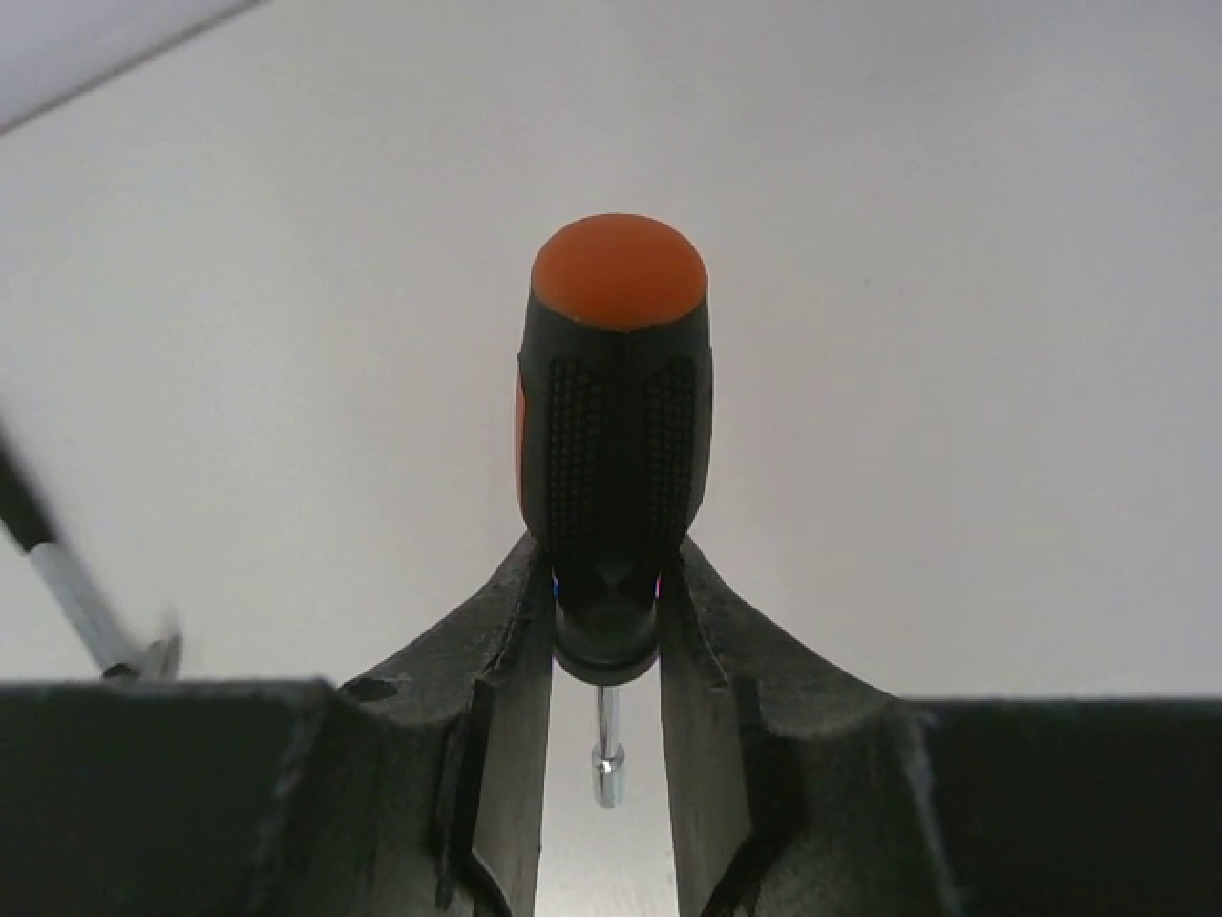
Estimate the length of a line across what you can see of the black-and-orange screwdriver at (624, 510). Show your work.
Real size ≈ 2.7 cm
Opposite edges: (522, 510), (695, 510)
Size in the image = 695 - 522 = 173 px
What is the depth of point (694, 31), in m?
0.310
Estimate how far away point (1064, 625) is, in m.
0.278
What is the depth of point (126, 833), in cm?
3.1
